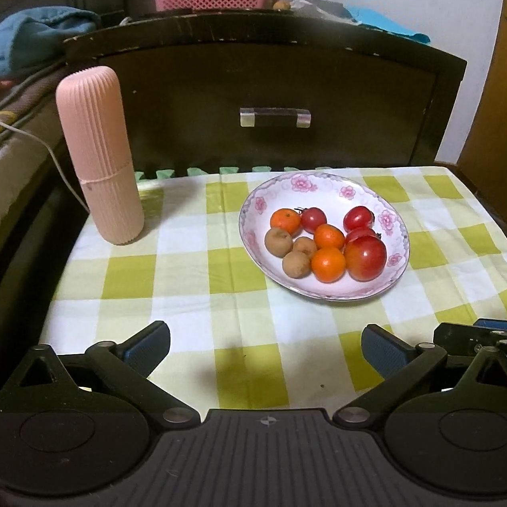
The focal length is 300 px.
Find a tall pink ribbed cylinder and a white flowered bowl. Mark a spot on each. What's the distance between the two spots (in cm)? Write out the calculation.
Tall pink ribbed cylinder: at (88, 97), depth ≈ 17.7 cm
White flowered bowl: at (333, 194), depth ≈ 35.9 cm
Gap in the image plane ≈ 22.7 cm
Depth gap = 35.9 - 17.7 = 18.2 cm
Distance = sqrt(gap in the image plane^2 + depth gap^2) = sqrt(22.7^2 + 18.2^2) = 29.1 cm
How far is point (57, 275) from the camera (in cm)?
27.1
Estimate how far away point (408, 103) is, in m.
0.349
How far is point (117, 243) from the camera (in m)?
0.303
